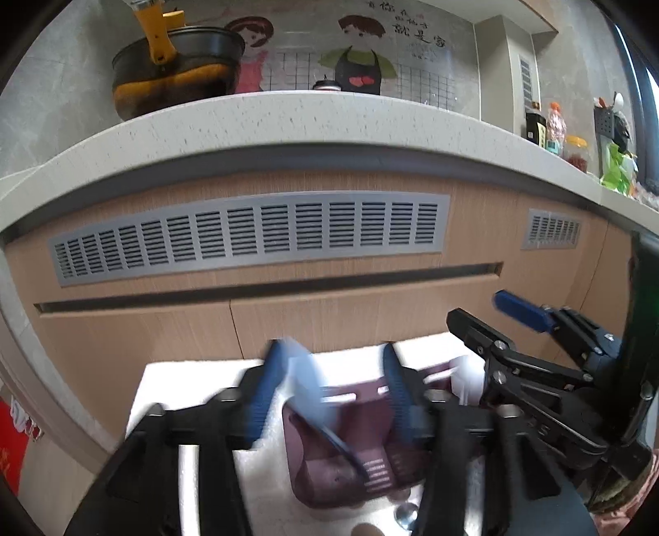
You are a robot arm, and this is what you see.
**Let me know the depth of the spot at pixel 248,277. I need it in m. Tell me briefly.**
The spot at pixel 248,277 is at a depth of 0.292 m.

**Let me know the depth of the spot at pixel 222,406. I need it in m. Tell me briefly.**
The spot at pixel 222,406 is at a depth of 0.071 m.

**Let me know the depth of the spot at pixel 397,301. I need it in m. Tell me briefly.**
The spot at pixel 397,301 is at a depth of 0.356 m.

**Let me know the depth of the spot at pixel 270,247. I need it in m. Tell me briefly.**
The spot at pixel 270,247 is at a depth of 0.281 m.

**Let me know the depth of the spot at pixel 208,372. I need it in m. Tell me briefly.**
The spot at pixel 208,372 is at a depth of 0.311 m.

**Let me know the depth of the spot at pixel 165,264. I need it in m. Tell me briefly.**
The spot at pixel 165,264 is at a depth of 0.260 m.

